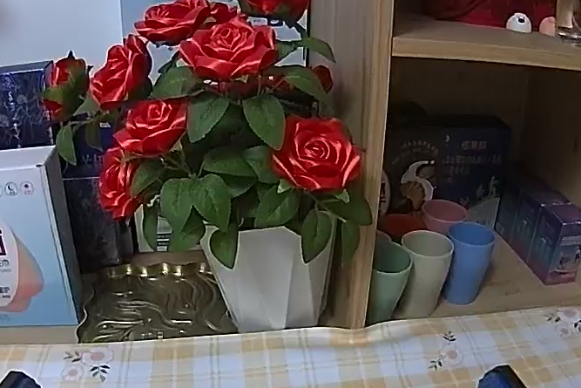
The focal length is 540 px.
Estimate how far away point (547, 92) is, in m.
0.81
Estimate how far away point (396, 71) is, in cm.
83.8
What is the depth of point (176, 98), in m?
0.45
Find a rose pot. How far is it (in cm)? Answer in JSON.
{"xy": [271, 290], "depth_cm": 60.1}
